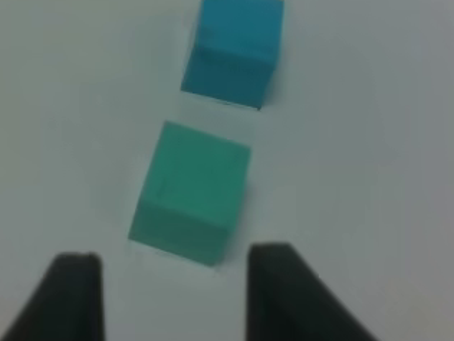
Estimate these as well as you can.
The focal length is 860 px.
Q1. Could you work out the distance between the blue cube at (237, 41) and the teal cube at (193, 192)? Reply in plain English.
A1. Approximately 8.4 cm.

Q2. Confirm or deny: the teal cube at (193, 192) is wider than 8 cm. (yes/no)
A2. no

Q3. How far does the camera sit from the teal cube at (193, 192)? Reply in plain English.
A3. Approximately 35.8 cm.

